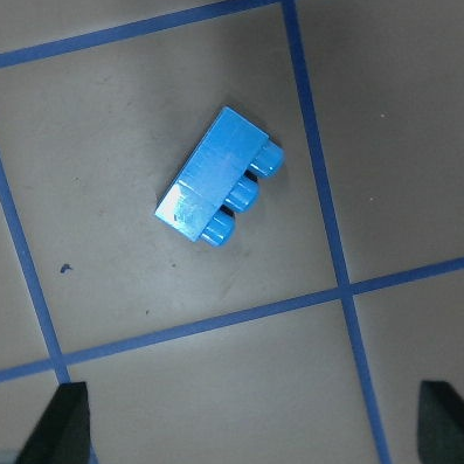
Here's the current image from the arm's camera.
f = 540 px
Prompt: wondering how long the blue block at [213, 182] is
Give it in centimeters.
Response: 9.2 centimeters

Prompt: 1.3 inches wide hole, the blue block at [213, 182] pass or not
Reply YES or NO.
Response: NO

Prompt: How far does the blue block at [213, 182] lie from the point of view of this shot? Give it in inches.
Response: 15.1 inches

